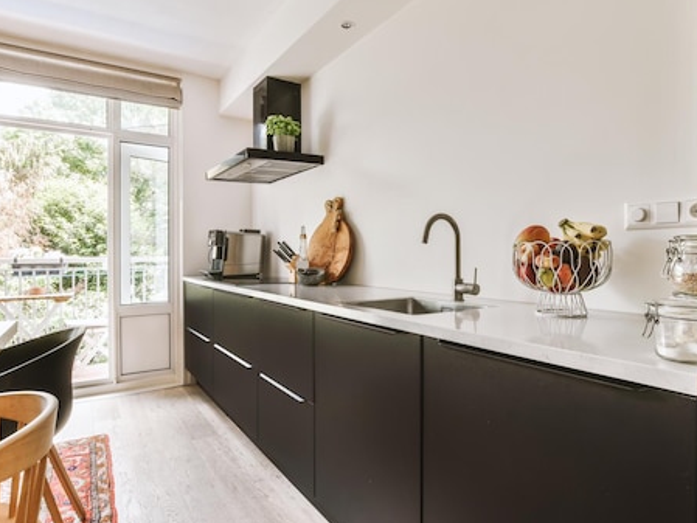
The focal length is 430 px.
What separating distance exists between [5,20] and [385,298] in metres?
3.07

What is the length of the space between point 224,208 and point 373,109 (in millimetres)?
1910

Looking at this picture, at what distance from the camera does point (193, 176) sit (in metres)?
3.62

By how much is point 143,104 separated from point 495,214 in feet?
10.0

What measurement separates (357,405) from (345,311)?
320 mm

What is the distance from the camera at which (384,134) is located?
2.29 m

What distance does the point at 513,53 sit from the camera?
163cm

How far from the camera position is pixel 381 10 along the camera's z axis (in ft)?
7.03

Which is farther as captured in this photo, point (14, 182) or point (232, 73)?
point (14, 182)

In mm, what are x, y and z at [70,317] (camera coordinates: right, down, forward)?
(-2736, 550, 4308)

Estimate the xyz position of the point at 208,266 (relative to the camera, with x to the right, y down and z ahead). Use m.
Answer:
(-1.18, 0.04, 3.68)

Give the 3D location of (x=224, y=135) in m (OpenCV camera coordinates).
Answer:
(-1.08, -1.09, 3.78)

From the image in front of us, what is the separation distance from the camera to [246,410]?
2.39m

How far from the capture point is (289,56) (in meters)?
2.68

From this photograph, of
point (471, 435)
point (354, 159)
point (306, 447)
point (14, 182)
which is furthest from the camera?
point (14, 182)

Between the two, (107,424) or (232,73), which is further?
(232,73)

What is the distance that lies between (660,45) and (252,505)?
2196mm

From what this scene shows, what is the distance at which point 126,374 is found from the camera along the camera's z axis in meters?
3.50

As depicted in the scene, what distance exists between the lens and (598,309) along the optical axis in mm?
1368

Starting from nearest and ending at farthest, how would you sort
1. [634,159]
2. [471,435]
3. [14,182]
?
[471,435] < [634,159] < [14,182]

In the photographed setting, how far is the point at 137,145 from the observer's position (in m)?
3.52

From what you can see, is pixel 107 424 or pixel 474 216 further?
pixel 107 424

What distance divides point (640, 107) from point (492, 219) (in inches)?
23.7
